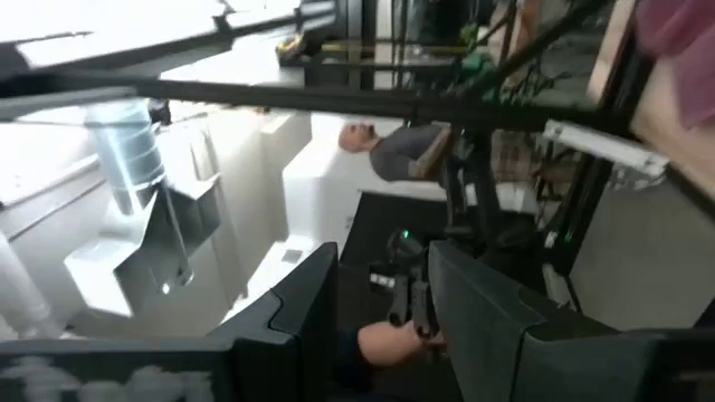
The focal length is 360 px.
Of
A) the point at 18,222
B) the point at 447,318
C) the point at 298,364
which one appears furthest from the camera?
the point at 18,222

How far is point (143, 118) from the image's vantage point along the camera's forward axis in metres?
1.917

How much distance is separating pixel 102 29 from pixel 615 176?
1704 millimetres

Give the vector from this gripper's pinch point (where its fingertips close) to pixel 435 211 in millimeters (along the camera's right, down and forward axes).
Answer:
(646, 91, 2880)

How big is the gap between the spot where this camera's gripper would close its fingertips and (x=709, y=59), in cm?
37.0

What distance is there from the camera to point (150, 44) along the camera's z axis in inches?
61.92

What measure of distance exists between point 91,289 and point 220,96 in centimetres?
193.3

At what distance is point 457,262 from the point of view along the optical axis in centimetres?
8.7

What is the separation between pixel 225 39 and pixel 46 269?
5.305 ft

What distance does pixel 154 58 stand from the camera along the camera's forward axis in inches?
62.91

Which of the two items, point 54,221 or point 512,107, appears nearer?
point 512,107

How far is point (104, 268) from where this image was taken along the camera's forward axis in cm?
184.2

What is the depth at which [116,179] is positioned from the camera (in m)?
1.935

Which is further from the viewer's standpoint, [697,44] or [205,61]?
[205,61]

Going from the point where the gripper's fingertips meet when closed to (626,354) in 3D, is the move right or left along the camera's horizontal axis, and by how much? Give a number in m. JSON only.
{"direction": "right", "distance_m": 0.019}

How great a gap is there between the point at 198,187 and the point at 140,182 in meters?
0.461

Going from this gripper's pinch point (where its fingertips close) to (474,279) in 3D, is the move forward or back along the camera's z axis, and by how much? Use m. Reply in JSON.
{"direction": "back", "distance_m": 0.032}

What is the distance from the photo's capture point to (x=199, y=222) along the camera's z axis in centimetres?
244.5

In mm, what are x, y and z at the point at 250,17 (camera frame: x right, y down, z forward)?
(-663, -1148, 2282)

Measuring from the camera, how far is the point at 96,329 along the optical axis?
2.283 meters

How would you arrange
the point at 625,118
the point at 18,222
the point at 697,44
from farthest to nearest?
the point at 18,222
the point at 625,118
the point at 697,44

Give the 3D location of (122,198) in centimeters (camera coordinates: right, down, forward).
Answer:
(-129.3, 0.0, 199.3)

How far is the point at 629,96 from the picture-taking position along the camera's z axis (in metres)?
0.475

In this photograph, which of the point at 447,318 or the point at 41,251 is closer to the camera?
the point at 447,318

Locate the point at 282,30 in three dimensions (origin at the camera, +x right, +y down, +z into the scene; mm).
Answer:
(-548, -1252, 2691)

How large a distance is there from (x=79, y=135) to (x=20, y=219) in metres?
0.535

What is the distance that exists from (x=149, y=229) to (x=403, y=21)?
12.047 ft
